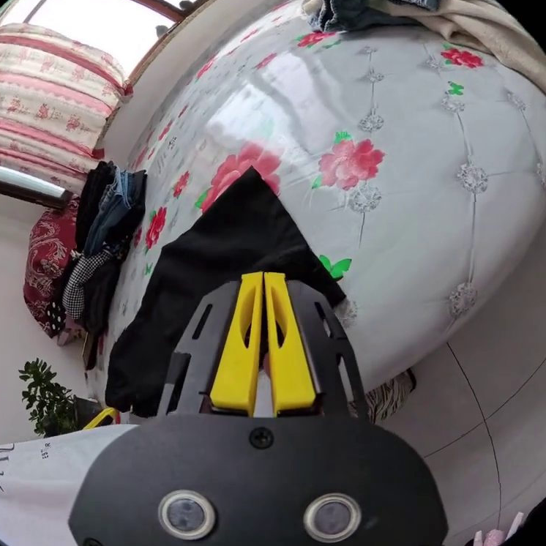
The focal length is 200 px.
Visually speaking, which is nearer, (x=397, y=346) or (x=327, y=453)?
(x=327, y=453)

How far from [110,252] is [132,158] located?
1039mm

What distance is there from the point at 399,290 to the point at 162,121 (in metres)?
1.50

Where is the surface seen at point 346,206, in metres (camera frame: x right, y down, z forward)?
(0.073, -0.065, 0.191)

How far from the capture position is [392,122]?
17.3 centimetres

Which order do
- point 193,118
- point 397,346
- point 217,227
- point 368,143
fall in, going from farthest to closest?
1. point 193,118
2. point 217,227
3. point 368,143
4. point 397,346

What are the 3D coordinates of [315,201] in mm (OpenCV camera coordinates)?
(47, -77, 214)

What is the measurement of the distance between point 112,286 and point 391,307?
2.995 ft

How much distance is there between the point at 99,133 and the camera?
95.9 cm

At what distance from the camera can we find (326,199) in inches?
8.17

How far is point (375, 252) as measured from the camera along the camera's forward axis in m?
0.17

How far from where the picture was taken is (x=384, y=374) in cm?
15.3

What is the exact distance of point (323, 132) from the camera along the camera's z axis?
0.23 meters

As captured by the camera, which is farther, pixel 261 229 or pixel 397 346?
pixel 261 229

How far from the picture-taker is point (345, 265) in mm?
181

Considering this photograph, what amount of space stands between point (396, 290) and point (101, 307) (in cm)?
95.7

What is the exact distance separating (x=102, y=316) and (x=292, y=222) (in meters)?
0.89

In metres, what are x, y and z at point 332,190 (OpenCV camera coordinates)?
(0.064, -0.087, 0.205)

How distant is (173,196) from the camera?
474 mm

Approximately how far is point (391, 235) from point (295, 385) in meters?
0.15

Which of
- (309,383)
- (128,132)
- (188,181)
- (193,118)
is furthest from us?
(128,132)

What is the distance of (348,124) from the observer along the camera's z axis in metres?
0.21

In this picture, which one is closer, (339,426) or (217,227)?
(339,426)
